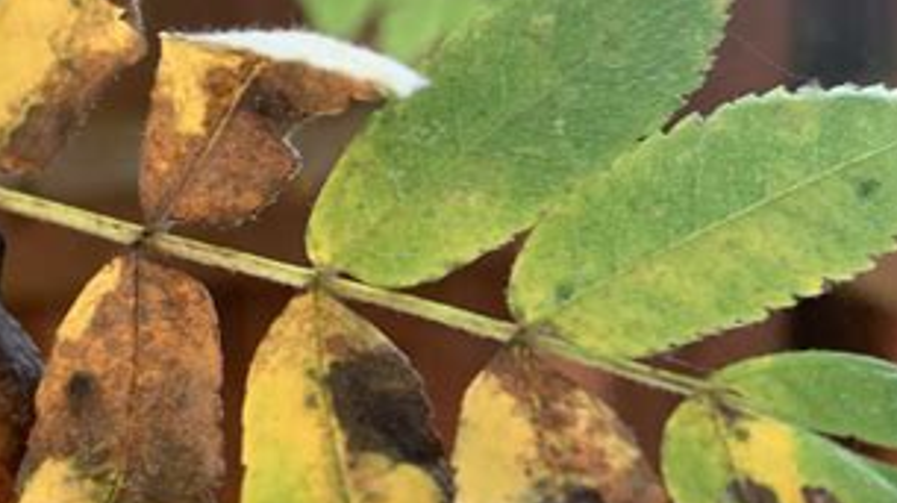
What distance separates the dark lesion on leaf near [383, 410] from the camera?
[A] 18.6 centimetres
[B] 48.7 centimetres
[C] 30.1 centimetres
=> A
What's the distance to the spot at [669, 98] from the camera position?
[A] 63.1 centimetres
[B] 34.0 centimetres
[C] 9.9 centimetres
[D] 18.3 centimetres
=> D
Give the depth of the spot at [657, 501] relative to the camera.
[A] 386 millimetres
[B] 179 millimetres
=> B
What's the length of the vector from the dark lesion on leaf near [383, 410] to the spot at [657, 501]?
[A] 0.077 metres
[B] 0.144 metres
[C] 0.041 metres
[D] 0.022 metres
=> D
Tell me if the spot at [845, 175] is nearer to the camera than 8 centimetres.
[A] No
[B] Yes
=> A
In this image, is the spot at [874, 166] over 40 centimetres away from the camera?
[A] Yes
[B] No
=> B
